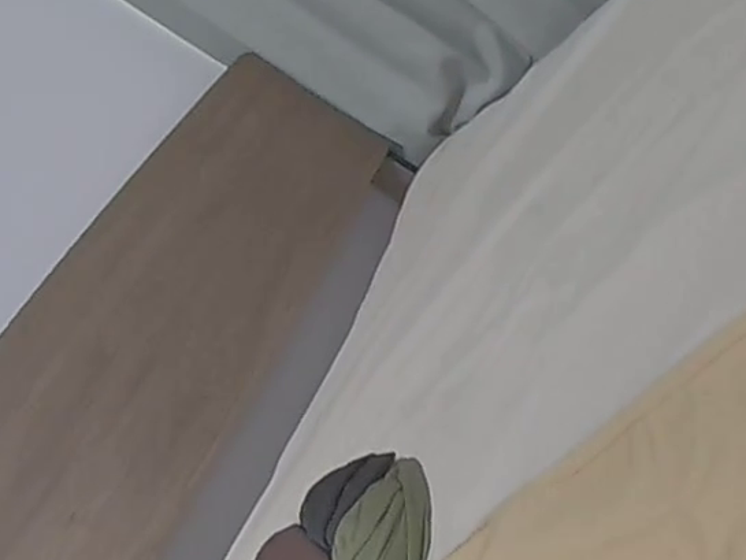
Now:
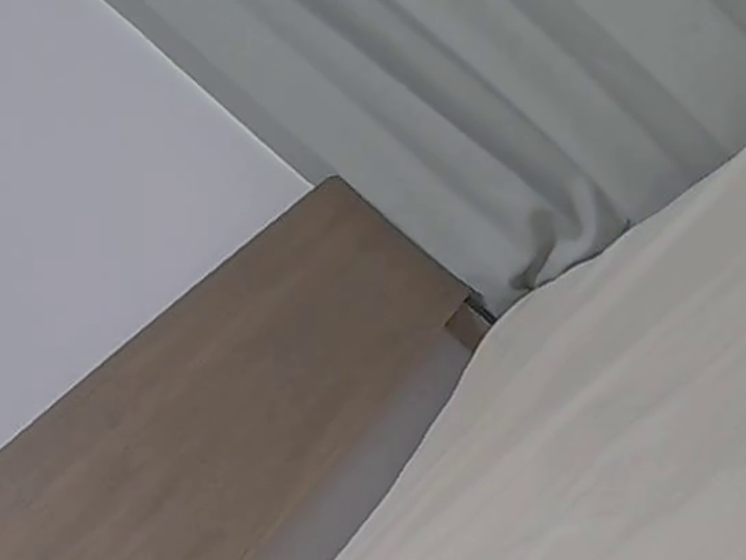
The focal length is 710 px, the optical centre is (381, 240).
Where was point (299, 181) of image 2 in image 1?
[213, 64]
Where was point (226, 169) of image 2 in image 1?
[141, 61]
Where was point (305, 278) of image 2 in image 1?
[237, 152]
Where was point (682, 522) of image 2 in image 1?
[627, 268]
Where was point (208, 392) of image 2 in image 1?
[166, 270]
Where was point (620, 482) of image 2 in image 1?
[567, 257]
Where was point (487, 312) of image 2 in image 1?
[409, 162]
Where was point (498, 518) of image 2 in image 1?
[463, 316]
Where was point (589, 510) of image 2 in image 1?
[544, 284]
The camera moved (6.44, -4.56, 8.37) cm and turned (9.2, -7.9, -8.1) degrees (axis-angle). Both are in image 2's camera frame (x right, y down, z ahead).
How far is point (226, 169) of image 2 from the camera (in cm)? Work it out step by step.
Match in image 1: (141, 61)
Lens distortion: too large to triangulate
Estimated depth ≈ 148.7 cm
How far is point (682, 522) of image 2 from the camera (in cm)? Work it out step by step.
Match in image 1: (627, 268)
Lens distortion: too large to triangulate
Estimated depth ≈ 44.2 cm
